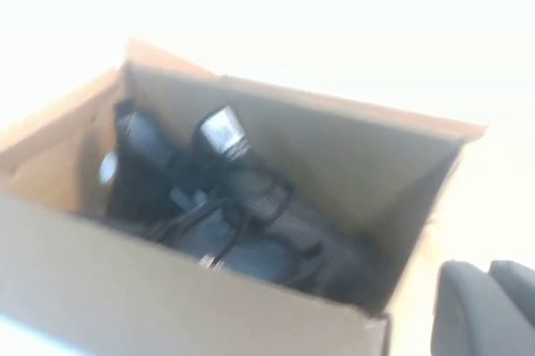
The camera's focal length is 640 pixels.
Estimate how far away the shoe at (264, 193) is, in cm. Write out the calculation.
Physical size ≈ 19.0 cm
Opposite edges: (197, 128), (375, 299)
Apparent size = √((375 − 197)² + (299 − 128)²) = 247 px
Depth = focal length × physical size / apparent size = 640 × 19.0 / 247 = 49.2 cm
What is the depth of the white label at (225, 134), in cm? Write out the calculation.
Physical size ≈ 3.0 cm
Opposite edges: (213, 114), (233, 146)
Apparent size = √((233 − 213)² + (146 − 114)²) = 38 px
Depth = focal length × physical size / apparent size = 640 × 3.0 / 38 = 50.5 cm
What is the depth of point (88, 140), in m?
0.556
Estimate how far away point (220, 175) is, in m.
0.502
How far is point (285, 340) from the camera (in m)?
0.380
